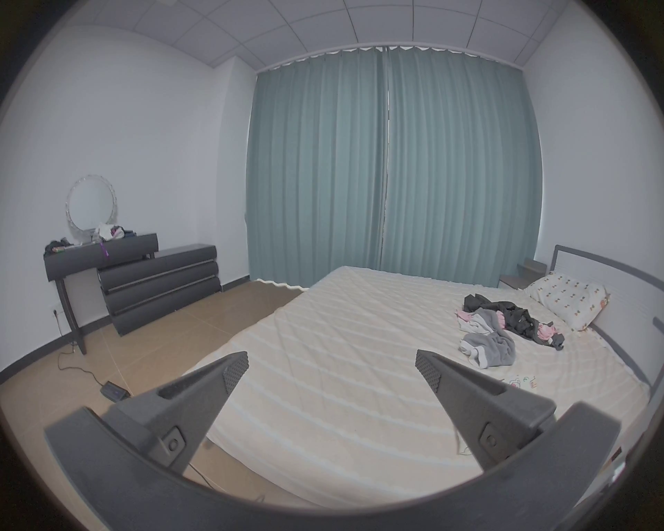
1. Guess how far the point at column 237, row 222 is from the lens. I need it in cm. Use a full sentence.
Relative to the camera, the point at column 237, row 222 sits at a depth of 194 cm.
2. Calculate the distance from the point at column 295, row 158 to the point at column 222, row 318. I need it in cm. Use a full sentence.
In the real scene, the point at column 295, row 158 and the point at column 222, row 318 are separated by 171 cm, point to point.
3. How far do you reckon the point at column 467, row 308 is from the point at column 276, row 130? I need it in cm. Use a full sentence.
Measured in 3D, the distance from the point at column 467, row 308 to the point at column 276, row 130 is 238 cm.
4. Find which of the point at column 222, row 318 and the point at column 467, row 308 lies farther from the camera. Use a full sentence.
Of the point at column 222, row 318 and the point at column 467, row 308, the more remote from the camera is the point at column 222, row 318.
5. Estimate the distance that separates the point at column 421, row 196 and the point at column 237, row 222. I need it in cm. Use a full sentence.
Taking depth into account, the point at column 421, row 196 and the point at column 237, row 222 are 198 cm apart.
6. Tell me the distance between the camera and the point at column 295, row 158. I need it in cm. Use a full sentence.
From where the picture was taken, the point at column 295, row 158 is about 171 cm away.
7. What distance is the point at column 393, row 292 from the camera at? I need it in cm. Use a full sentence.
The point at column 393, row 292 appears at a camera distance of 107 cm.
